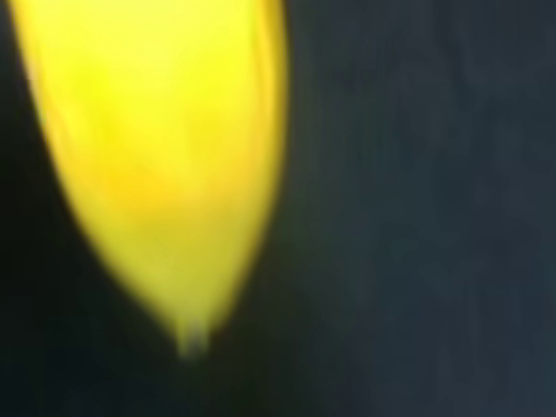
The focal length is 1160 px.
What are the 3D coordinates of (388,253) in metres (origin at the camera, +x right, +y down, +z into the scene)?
(0.034, 0.014, 0.369)

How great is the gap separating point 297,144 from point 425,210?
0.045 metres

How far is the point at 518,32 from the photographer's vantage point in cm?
37.3

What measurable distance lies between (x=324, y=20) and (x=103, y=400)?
0.135 meters

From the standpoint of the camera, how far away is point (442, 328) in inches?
14.66

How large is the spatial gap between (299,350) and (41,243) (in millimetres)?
87

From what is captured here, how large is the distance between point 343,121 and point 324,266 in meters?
0.045

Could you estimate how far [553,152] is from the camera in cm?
37.6

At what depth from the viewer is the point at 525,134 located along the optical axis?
1.227 feet

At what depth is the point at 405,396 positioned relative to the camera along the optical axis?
37.1 centimetres

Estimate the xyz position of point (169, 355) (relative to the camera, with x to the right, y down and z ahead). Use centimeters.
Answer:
(-3.4, 4.6, 36.1)

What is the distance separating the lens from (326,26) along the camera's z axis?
36.4 cm

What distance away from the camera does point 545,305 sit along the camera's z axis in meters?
0.377

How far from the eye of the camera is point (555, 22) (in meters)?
0.374

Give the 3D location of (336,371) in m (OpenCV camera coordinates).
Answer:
(0.018, 0.051, 0.368)

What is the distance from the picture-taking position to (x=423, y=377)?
37.2 cm

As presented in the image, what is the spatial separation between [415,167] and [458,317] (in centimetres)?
4.9
